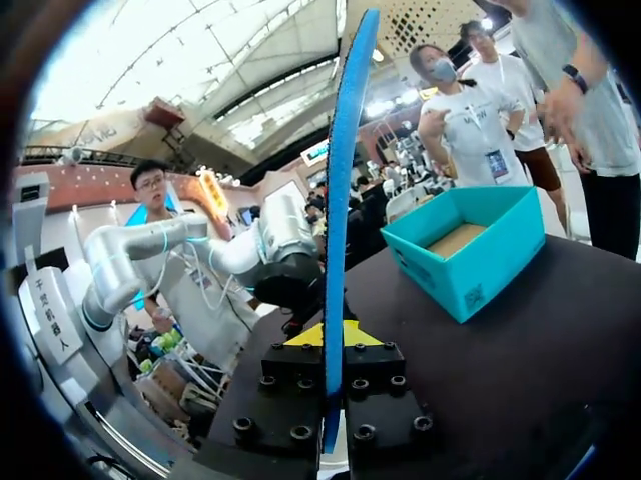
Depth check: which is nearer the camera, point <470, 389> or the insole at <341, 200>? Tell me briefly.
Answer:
The closer one is the insole at <341, 200>.
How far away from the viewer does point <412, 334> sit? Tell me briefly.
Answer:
Maybe 374 mm.
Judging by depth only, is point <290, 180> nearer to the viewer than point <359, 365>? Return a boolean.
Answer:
False
